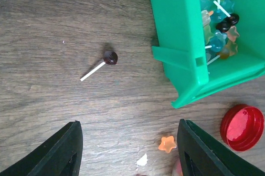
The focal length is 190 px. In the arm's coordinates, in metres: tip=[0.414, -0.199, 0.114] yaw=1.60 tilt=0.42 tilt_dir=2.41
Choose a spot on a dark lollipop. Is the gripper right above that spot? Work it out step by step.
Dark lollipop: at (111, 57)
Spot straight below the gripper: (100, 85)
Gap right in the picture: about 0.009 m
Gap up in the picture: about 0.030 m
Picture right, in the arm's axes = (cos(yaw), sin(yaw)) = (cos(1.60), sin(1.60)) = (-0.029, 1.000)
Picture up, in the arm's axes = (-sin(yaw), cos(yaw)) = (-1.000, -0.029)
Move = gap right * picture right + gap up * picture up = 0.009 * (-0.029, 1.000) + 0.030 * (-1.000, -0.029) = (-0.030, 0.008) m
Target = tip + move = (0.414, -0.199) + (-0.030, 0.008) = (0.384, -0.191) m
Length of the move = sqrt((-0.030)^2 + 0.008^2) = 0.031 m
Lined up (within 0.02 m)? 0.031 >= 0.02, so no
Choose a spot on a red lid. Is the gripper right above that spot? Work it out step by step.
Red lid: at (242, 128)
Spot straight below the gripper: (100, 85)
Gap right in the picture: about 0.199 m
Gap up in the picture: about -0.080 m
Picture right, in the arm's axes = (cos(yaw), sin(yaw)) = (cos(1.60), sin(1.60)) = (-0.029, 1.000)
Picture up, in the arm's axes = (-sin(yaw), cos(yaw)) = (-1.000, -0.029)
Move = gap right * picture right + gap up * picture up = 0.199 * (-0.029, 1.000) + (-0.080) * (-1.000, -0.029) = (0.074, 0.201) m
Target = tip + move = (0.414, -0.199) + (0.074, 0.201) = (0.488, 0.002) m
Length of the move = sqrt(0.074^2 + 0.201^2) = 0.214 m
Lined up (within 0.02 m)? 0.214 >= 0.02, so no
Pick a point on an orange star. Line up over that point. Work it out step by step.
Orange star: at (167, 143)
Spot straight below the gripper: (100, 85)
Gap right in the picture: about 0.079 m
Gap up in the picture: about -0.078 m
Picture right, in the arm's axes = (cos(yaw), sin(yaw)) = (cos(1.60), sin(1.60)) = (-0.029, 1.000)
Picture up, in the arm's axes = (-sin(yaw), cos(yaw)) = (-1.000, -0.029)
Move = gap right * picture right + gap up * picture up = 0.079 * (-0.029, 1.000) + (-0.078) * (-1.000, -0.029) = (0.076, 0.081) m
Target = tip + move = (0.414, -0.199) + (0.076, 0.081) = (0.490, -0.118) m
Length of the move = sqrt(0.076^2 + 0.081^2) = 0.111 m
Lined up to begin with (within 0.02 m)? 0.111 >= 0.02, so no
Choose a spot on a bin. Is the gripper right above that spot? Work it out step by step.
Bin: at (175, 19)
Spot straight below the gripper: (100, 85)
Gap right in the picture: about 0.051 m
Gap up in the picture: about 0.062 m
Picture right, in the arm's axes = (cos(yaw), sin(yaw)) = (cos(1.60), sin(1.60)) = (-0.029, 1.000)
Picture up, in the arm's axes = (-sin(yaw), cos(yaw)) = (-1.000, -0.029)
Move = gap right * picture right + gap up * picture up = 0.051 * (-0.029, 1.000) + 0.062 * (-1.000, -0.029) = (-0.063, 0.049) m
Target = tip + move = (0.414, -0.199) + (-0.063, 0.049) = (0.351, -0.150) m
Length of the move = sqrt((-0.063)^2 + 0.049^2) = 0.080 m
Lined up (within 0.02 m)? 0.080 >= 0.02, so no
